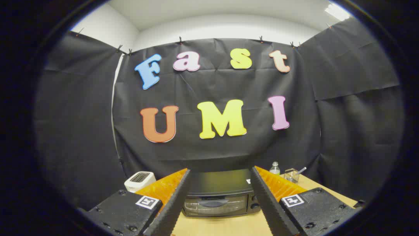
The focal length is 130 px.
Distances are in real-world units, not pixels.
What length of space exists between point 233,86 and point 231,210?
96.4cm

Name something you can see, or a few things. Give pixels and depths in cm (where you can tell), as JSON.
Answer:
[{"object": "wooden table", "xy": [221, 231]}, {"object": "small clear bottle", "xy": [274, 168]}, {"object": "white pop-up toaster", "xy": [139, 180], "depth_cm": 51.1}, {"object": "wire basket", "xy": [292, 174]}, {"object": "toaster oven", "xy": [221, 198], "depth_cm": 35.7}]

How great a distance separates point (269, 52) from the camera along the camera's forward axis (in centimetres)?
108.5

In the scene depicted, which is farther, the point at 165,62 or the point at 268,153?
the point at 165,62

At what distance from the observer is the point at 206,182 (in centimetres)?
47.9

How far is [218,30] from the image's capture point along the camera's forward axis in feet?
3.845

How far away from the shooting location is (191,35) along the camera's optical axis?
3.800 feet

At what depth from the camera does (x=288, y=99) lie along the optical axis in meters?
0.948

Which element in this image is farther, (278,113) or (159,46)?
(159,46)

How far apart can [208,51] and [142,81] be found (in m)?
0.693

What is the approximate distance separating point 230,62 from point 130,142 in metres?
1.159

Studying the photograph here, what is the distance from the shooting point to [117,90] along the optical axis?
93.6 centimetres

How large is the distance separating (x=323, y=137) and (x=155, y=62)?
71.61 inches

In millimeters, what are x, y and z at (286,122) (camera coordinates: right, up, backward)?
(635, -38, -908)

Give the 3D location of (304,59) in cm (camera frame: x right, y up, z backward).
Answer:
(107.5, 81.7, -102.5)

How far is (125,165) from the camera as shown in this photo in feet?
2.810

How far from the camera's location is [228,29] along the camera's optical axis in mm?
1174
